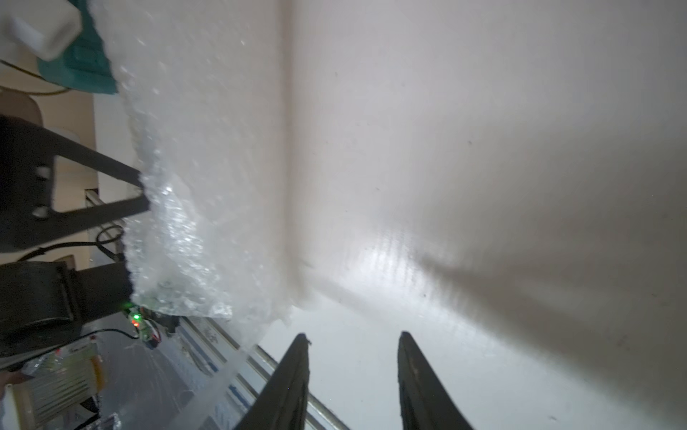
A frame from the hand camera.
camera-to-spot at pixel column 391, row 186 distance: 13 centimetres.
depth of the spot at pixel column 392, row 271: 14 centimetres.
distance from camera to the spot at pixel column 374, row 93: 13 centimetres.
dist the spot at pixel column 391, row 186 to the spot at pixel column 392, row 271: 5 centimetres.
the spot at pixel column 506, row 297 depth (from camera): 11 centimetres.
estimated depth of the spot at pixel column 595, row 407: 10 centimetres.
